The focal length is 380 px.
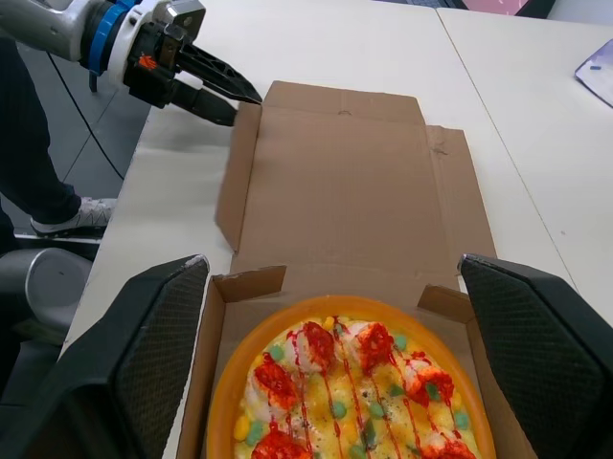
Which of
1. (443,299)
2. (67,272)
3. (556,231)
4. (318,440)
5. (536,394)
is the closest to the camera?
(536,394)

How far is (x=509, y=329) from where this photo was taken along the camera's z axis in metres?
0.080

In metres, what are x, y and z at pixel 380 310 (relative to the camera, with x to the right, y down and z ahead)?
(0.051, 0.055, 0.262)

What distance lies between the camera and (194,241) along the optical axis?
296 millimetres

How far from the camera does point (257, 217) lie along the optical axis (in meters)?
0.314

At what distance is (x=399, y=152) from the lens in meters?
0.381

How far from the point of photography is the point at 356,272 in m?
0.294

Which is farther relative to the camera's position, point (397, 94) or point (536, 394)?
point (397, 94)

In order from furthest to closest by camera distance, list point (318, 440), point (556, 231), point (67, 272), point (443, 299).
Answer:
point (67, 272) > point (556, 231) > point (443, 299) > point (318, 440)

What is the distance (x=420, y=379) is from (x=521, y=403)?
0.556ft

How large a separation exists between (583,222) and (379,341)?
10.05 inches

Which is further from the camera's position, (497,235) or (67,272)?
(67,272)

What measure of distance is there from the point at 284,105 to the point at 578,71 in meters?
0.421

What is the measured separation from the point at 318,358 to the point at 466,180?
0.782 ft

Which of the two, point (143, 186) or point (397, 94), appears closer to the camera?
point (143, 186)

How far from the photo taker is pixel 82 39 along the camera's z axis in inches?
10.87

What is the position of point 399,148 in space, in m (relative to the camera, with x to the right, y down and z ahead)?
(0.095, -0.085, 0.385)

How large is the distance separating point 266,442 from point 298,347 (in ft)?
0.184

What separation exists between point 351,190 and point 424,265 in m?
0.093

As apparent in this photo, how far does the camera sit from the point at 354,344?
0.794 feet

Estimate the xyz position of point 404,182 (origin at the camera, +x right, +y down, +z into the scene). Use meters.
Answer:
(0.092, -0.047, 0.357)

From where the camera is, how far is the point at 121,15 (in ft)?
0.907

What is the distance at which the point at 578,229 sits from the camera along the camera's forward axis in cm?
34.7
